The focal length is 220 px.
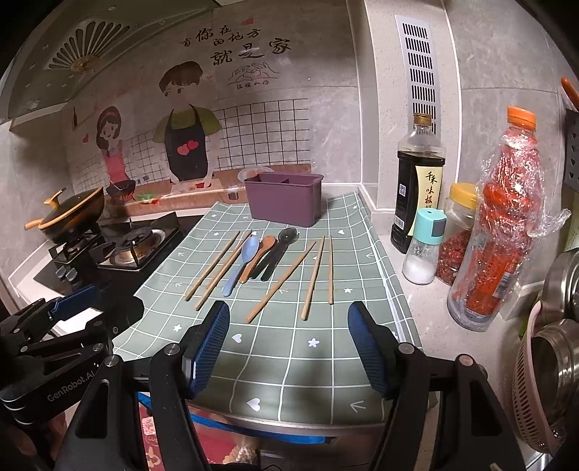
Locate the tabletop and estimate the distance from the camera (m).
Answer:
(409, 300), 0.297 m

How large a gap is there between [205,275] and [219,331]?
0.31 m

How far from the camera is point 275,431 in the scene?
0.17 metres

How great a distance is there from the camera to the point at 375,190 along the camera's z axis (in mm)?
453

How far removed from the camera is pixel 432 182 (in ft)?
1.04

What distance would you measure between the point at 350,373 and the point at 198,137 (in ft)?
2.33

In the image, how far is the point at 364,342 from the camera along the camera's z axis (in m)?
0.09

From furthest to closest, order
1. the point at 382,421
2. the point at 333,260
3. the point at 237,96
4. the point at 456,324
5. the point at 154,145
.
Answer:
the point at 154,145, the point at 237,96, the point at 333,260, the point at 456,324, the point at 382,421

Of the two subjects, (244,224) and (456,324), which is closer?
(456,324)

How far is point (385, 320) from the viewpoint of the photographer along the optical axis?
0.27 m

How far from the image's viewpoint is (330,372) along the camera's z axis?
21.0 cm

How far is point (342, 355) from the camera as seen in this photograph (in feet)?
0.76

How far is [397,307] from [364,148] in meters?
0.43

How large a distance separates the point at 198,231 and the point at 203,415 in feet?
1.49

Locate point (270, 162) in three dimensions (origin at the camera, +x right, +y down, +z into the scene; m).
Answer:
(-0.053, -0.247, 0.622)

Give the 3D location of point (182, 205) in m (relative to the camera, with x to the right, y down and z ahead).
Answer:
(-0.373, -0.145, 0.717)

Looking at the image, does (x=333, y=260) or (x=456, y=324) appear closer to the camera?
(x=456, y=324)

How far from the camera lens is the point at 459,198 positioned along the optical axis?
0.829 feet
